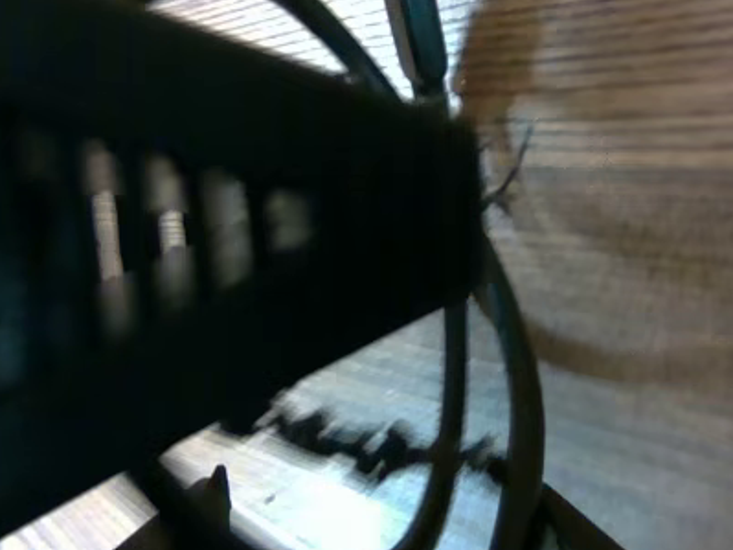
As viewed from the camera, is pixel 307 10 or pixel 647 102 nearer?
pixel 647 102

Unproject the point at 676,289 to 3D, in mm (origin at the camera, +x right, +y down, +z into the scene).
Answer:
(58, 3, 111)

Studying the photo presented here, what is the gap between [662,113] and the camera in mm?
110

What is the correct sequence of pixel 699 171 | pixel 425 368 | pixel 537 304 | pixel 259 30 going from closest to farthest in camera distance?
pixel 699 171, pixel 537 304, pixel 425 368, pixel 259 30

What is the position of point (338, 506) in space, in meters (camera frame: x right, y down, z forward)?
(-0.008, 0.068, 0.173)

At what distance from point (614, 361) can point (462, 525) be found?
0.058 m

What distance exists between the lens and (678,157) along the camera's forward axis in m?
0.109

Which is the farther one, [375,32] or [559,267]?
[375,32]

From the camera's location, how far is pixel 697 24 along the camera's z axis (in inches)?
4.17

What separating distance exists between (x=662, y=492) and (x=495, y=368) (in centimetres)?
4.2

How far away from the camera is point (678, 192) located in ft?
0.359

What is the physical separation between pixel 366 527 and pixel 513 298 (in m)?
0.083

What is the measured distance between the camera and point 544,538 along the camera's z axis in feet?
0.260

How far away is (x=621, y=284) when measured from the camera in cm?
11.7

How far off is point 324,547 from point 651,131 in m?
0.144

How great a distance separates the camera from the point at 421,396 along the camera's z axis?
150mm

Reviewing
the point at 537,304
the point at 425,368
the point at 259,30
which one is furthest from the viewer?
the point at 259,30

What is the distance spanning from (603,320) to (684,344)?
16 mm

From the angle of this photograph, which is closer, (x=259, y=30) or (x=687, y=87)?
(x=687, y=87)

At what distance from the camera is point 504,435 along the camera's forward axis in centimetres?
13.6

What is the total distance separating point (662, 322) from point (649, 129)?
0.037 m

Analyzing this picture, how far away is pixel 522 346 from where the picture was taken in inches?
4.93

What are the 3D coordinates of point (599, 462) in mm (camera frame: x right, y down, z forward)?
(49, 39, 122)
